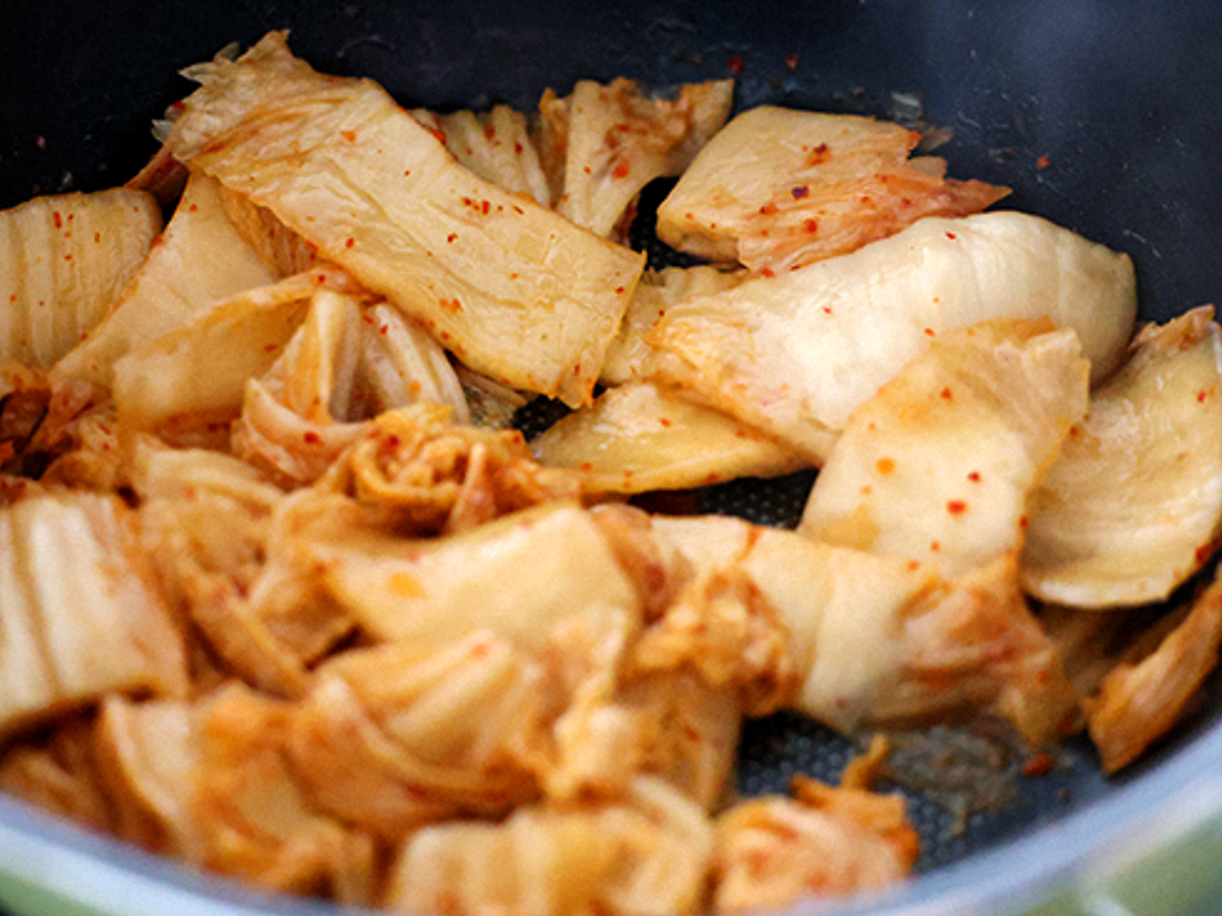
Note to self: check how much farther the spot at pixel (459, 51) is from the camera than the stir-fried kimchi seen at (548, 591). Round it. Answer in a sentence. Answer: The spot at pixel (459, 51) is more remote from the camera than the stir-fried kimchi seen at (548, 591) by 0.07 metres.
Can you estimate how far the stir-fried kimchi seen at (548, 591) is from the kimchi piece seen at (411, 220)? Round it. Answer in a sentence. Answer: The distance separating the kimchi piece seen at (411, 220) and the stir-fried kimchi seen at (548, 591) is roughly 0.07 metres.
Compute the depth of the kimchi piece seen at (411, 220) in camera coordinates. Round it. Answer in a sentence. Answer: The kimchi piece seen at (411, 220) has a depth from the camera of 0.29 metres.
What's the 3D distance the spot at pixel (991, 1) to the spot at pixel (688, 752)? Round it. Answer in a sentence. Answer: The straight-line distance between the spot at pixel (991, 1) and the spot at pixel (688, 752) is 0.11 metres.
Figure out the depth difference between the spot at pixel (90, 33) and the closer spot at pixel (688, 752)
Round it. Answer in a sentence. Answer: Along the optical axis, the spot at pixel (90, 33) is offset behind the spot at pixel (688, 752) by 0.04 metres.
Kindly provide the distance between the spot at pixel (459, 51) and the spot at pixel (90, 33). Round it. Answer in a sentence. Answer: The segment joining the spot at pixel (459, 51) and the spot at pixel (90, 33) has a length of 0.05 metres.
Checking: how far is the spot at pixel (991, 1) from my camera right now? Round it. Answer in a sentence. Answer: Along the camera's viewing axis, the spot at pixel (991, 1) is 0.29 metres out.
